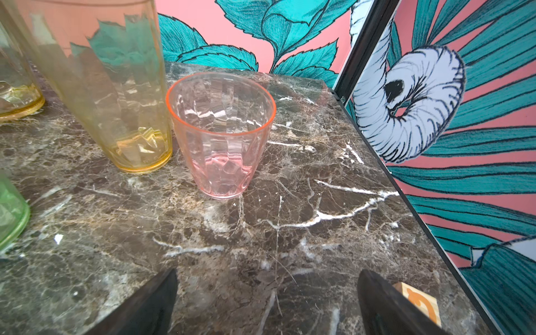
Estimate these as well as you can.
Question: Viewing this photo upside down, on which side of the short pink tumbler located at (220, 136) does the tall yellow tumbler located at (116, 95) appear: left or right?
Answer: right

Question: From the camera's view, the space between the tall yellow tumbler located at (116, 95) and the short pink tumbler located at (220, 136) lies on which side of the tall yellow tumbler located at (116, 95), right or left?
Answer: right

